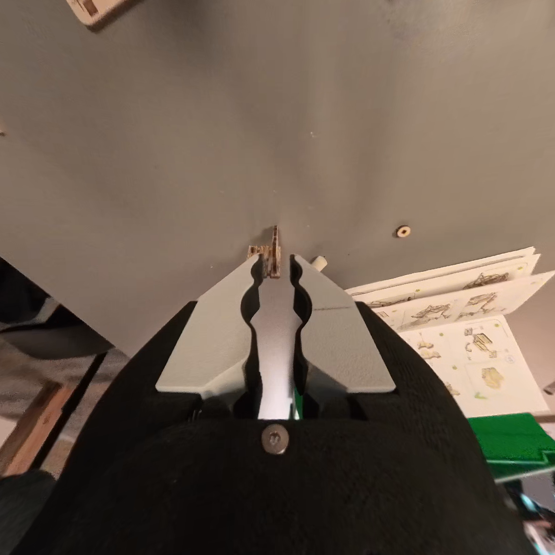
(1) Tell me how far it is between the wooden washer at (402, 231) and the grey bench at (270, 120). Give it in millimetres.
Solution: 120mm
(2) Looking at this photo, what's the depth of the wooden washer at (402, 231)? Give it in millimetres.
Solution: 175mm
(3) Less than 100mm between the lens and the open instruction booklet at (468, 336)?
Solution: Nope
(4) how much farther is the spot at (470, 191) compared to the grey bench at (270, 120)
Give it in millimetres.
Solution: 26mm
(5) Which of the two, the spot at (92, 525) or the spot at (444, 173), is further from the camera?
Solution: The spot at (444, 173)
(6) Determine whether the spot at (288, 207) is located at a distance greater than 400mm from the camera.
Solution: Nope
